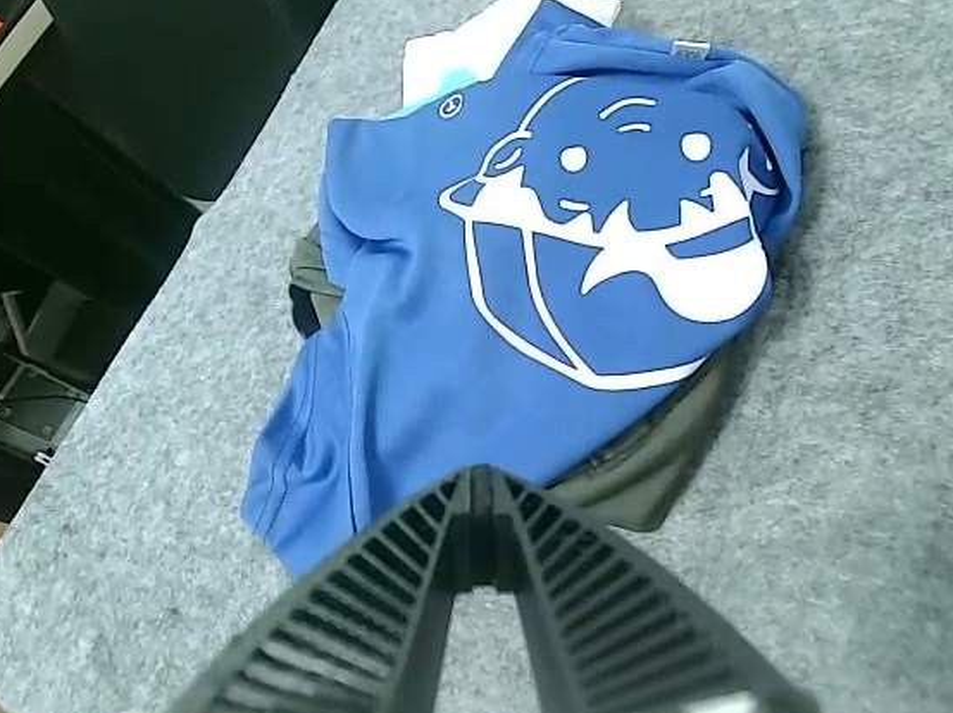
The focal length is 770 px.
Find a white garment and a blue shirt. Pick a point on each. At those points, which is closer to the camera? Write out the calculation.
White garment: at (474, 50), depth: about 36.9 cm
Blue shirt: at (547, 240), depth: about 26.6 cm
Compare the depths: 26.6 < 36.9
Closer: blue shirt
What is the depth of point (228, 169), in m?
0.832
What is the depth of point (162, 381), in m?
0.433
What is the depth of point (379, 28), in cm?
50.7
